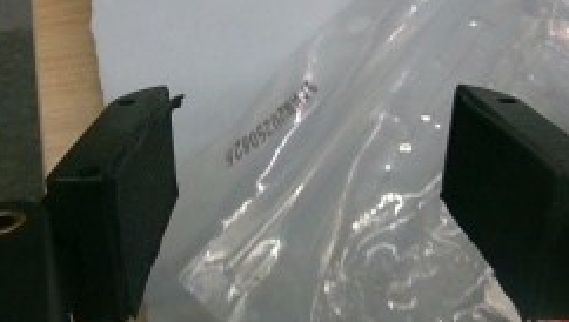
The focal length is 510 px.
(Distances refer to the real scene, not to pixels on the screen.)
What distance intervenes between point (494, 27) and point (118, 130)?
154mm

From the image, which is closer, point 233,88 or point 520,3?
point 233,88

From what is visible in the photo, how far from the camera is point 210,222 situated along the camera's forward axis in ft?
0.429

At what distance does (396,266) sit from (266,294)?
0.037m

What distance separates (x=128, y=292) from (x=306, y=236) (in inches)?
2.48

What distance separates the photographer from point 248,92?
0.151 m

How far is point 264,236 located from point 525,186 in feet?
0.223

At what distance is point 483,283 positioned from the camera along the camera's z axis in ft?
0.439

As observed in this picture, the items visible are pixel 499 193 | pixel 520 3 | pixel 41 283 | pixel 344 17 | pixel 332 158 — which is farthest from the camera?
pixel 520 3

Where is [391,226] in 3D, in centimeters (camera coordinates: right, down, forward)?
(3.0, 1.8, 14.3)

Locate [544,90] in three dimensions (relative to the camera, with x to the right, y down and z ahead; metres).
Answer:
(0.091, -0.025, 0.178)

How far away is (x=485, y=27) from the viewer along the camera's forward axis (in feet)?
0.613

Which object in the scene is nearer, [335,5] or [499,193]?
[499,193]

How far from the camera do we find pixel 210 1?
0.164 meters

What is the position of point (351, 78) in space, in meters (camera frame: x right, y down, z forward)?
(0.021, -0.026, 0.162)

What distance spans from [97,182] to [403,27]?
135 mm

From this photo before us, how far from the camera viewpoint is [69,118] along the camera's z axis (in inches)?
6.49

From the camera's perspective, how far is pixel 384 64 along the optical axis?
168 mm

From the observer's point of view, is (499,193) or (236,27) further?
(236,27)

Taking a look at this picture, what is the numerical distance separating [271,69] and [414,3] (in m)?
0.065

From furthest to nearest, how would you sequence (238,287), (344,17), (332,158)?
(344,17)
(332,158)
(238,287)

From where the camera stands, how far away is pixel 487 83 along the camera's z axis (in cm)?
17.5

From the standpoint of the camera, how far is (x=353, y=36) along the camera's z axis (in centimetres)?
17.1
